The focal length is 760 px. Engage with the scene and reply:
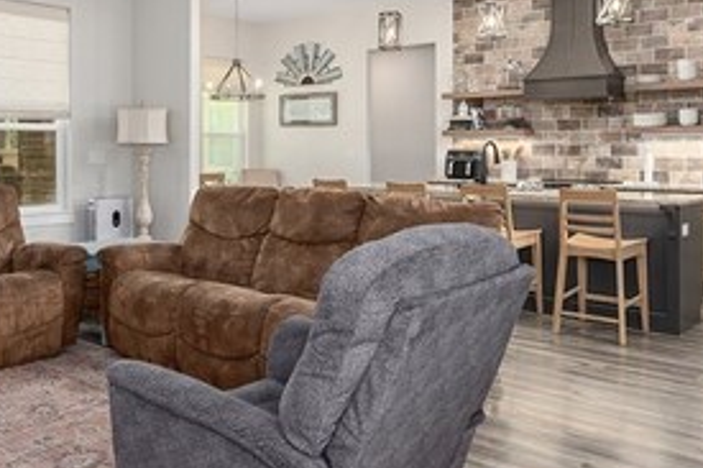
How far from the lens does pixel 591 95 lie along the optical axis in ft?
24.4

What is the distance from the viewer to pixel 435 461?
2.14 meters

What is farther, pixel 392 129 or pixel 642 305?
pixel 392 129

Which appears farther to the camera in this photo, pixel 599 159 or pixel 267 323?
pixel 599 159

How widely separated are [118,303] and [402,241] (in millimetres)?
2881

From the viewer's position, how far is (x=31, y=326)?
13.3 feet

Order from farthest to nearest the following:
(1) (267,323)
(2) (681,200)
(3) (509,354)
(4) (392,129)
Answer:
(4) (392,129) > (2) (681,200) > (3) (509,354) > (1) (267,323)

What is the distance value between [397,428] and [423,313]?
286mm

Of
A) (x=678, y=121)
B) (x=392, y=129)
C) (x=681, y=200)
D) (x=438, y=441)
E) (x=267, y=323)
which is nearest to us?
(x=438, y=441)

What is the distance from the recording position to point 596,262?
19.0 ft

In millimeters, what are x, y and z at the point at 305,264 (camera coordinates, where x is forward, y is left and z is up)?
(4086, 260, -153)

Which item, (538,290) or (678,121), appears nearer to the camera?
(538,290)

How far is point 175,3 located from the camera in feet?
20.1

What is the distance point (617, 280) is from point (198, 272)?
8.62ft

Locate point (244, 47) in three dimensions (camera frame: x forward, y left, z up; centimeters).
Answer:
(989, 143, 249)

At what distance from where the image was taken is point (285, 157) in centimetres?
1000

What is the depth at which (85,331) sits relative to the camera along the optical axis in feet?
16.0

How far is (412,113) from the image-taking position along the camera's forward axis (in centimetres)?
898

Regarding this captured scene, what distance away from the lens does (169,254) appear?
179 inches

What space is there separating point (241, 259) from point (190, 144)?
2152mm

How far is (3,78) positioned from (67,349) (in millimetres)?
2416

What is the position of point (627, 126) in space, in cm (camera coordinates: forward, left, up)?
(766, -250, 104)

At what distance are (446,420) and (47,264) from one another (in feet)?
10.0
